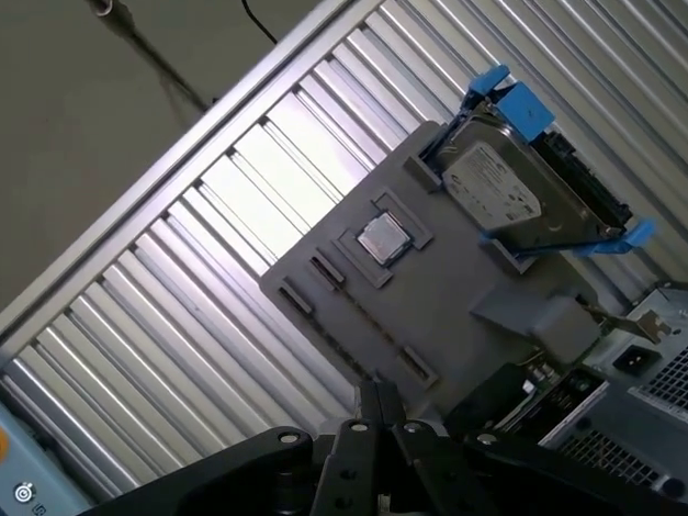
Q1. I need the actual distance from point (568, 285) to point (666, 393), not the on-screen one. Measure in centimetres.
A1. 10.9 centimetres

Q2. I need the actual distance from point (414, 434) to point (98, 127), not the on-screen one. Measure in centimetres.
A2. 123.1 centimetres

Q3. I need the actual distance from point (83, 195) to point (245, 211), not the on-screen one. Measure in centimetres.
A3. 92.9 centimetres

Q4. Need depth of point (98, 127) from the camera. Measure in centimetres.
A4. 109.2 centimetres

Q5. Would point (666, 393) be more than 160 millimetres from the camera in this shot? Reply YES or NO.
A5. YES

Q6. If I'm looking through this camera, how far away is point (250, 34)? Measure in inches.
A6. 41.9 inches

